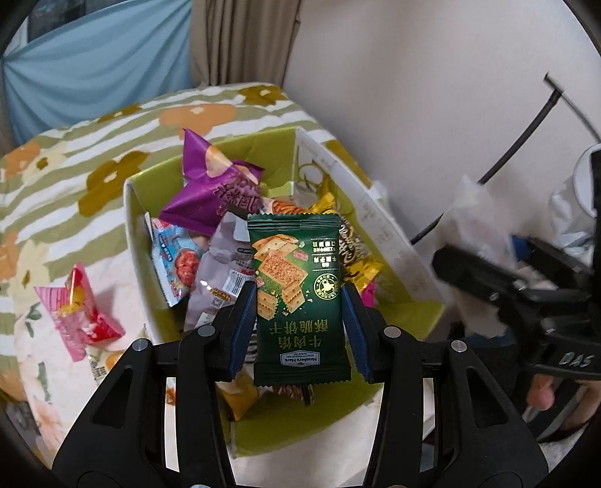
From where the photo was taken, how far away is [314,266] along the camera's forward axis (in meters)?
0.12

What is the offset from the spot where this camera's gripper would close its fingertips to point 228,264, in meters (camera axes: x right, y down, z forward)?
(-0.062, -0.006, 0.067)

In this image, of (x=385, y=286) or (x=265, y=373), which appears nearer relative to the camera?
(x=265, y=373)

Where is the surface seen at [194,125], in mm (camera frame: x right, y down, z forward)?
(-401, -411, 759)

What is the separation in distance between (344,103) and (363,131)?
0.544 ft

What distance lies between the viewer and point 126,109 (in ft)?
2.61

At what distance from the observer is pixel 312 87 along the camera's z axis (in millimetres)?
996

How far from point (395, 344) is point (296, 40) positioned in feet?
4.57

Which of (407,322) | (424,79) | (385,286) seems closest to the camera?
(407,322)

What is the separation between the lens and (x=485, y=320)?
0.377 feet

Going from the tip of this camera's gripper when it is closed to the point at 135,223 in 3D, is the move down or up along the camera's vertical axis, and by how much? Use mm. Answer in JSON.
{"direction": "up", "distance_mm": 45}

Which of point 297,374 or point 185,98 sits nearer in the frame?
point 297,374

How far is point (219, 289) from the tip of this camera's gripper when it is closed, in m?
0.10

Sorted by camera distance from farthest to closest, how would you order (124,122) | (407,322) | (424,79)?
(124,122) > (424,79) > (407,322)

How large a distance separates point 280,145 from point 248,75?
109.3 cm

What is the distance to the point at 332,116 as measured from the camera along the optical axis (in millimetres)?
956

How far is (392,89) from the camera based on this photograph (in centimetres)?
65.9

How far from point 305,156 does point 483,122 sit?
1.827 feet

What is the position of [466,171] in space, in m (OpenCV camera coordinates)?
(0.508, -0.185, 0.554)

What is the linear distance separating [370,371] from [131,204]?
0.28 meters

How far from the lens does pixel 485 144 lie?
18.48 inches

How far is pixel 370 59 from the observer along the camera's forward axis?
2.181 ft

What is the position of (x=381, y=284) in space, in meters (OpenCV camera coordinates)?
(0.110, 0.070, 0.293)

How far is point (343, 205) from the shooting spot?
0.31m

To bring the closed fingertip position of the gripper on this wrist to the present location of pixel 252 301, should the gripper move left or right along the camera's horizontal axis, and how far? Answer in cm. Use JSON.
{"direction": "left", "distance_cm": 2.2}

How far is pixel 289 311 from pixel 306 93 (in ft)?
3.95

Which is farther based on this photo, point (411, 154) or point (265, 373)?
point (411, 154)
